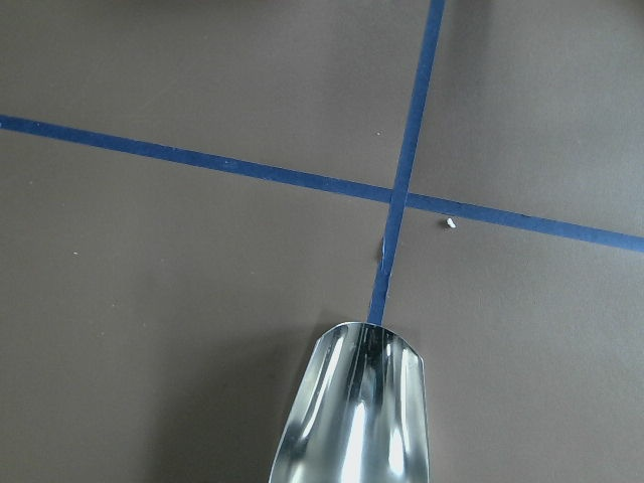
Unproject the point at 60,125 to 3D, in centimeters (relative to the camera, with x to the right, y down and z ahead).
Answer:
(-18.6, -8.1, 32.9)

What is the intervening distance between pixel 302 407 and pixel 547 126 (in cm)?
25.2

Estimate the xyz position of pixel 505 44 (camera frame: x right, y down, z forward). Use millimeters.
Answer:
(128, -137, 325)

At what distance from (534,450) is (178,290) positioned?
0.879ft

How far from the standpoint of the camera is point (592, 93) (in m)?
0.323

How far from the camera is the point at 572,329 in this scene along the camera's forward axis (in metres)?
0.319

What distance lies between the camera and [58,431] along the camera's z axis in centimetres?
32.1

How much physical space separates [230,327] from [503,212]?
0.205 meters

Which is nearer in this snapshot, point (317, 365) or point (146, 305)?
point (317, 365)

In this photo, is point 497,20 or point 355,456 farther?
point 497,20

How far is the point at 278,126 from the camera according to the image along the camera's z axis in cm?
32.6

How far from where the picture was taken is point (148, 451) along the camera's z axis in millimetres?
320

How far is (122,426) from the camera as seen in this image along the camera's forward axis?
321mm

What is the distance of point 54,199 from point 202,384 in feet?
0.546

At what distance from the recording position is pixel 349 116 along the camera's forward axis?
326mm

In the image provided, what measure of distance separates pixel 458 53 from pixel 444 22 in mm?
24

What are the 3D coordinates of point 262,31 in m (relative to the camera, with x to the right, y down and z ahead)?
(-0.043, -0.147, 0.329)

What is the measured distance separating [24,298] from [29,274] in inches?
0.68

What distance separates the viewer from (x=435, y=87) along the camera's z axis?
1.067 ft

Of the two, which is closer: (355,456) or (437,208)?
(355,456)

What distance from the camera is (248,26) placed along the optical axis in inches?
12.95
